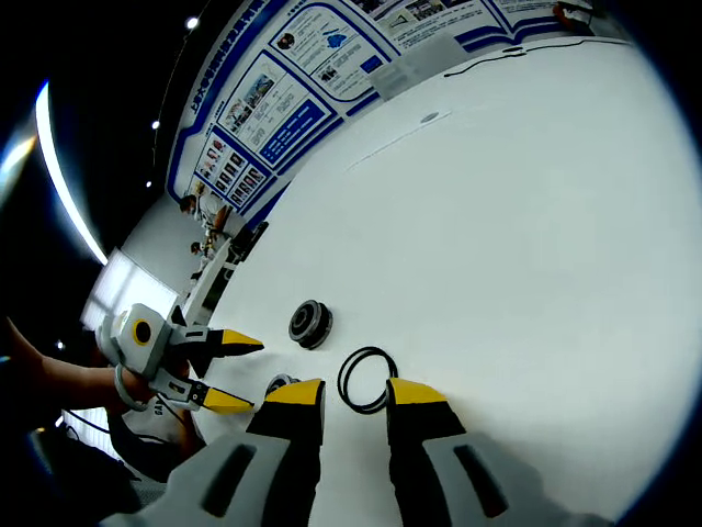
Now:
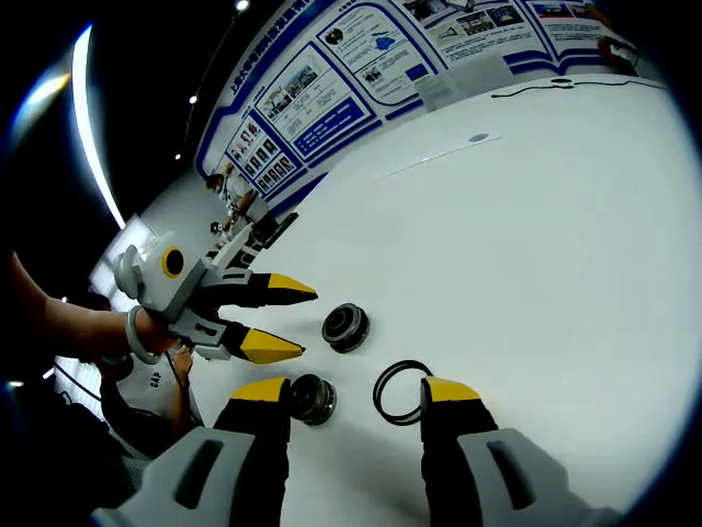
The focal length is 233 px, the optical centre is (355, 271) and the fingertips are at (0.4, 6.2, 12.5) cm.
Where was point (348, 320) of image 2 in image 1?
[309, 316]
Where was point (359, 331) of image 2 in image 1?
[321, 325]
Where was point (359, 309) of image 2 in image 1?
[319, 304]
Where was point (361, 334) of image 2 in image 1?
[324, 328]
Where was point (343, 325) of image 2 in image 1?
[305, 322]
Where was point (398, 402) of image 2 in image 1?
[363, 391]
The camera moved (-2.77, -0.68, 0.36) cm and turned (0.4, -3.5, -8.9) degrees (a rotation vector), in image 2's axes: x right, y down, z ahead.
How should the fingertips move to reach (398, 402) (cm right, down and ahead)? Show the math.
Match in image 1: (363, 391)
Lens distortion: too large to triangulate
Estimated depth ≈ 13.3 cm
Right of the camera ≈ 2.8 cm
Down from the camera ≈ 8.6 cm
Offset = (right, down, depth) - fingertips = (2.8, 8.6, 13.3) - (0.4, 6.2, 12.5) = (2.4, 2.4, 0.8) cm
Would the fingertips close on that exact spot? no
